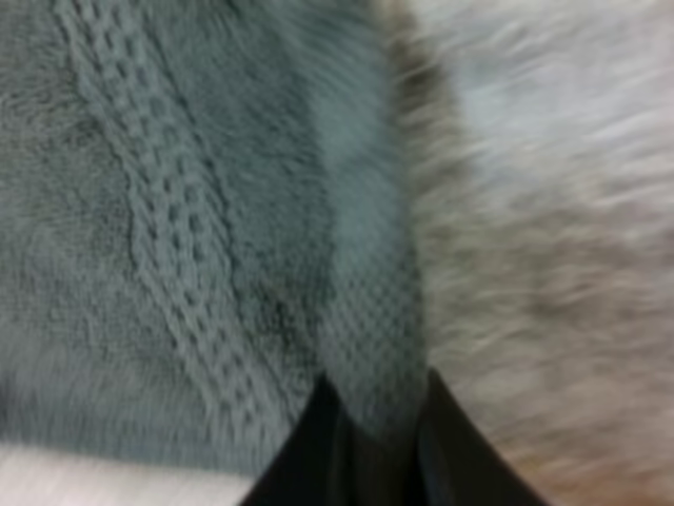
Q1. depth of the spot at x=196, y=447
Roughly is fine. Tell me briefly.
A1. Roughly 16 cm from the viewpoint.

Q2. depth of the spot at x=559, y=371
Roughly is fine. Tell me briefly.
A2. Roughly 11 cm from the viewpoint.

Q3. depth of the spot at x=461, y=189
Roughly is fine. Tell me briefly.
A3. Roughly 11 cm from the viewpoint.

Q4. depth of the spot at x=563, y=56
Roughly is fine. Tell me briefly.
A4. Roughly 9 cm from the viewpoint.

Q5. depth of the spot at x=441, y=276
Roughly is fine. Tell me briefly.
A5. Roughly 11 cm from the viewpoint.

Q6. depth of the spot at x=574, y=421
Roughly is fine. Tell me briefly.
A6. Roughly 11 cm from the viewpoint.

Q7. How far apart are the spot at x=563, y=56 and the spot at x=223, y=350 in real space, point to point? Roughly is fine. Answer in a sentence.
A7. They're about 9 cm apart.

